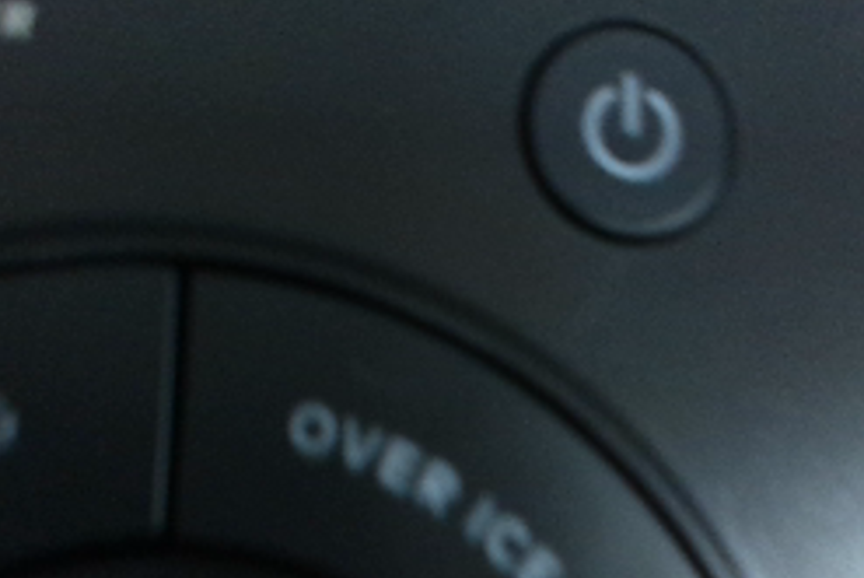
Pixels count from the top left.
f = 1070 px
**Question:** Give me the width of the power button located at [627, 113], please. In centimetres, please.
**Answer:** Something like 1.2 cm.

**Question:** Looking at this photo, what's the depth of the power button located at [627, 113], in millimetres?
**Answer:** Somewhere near 59 mm.

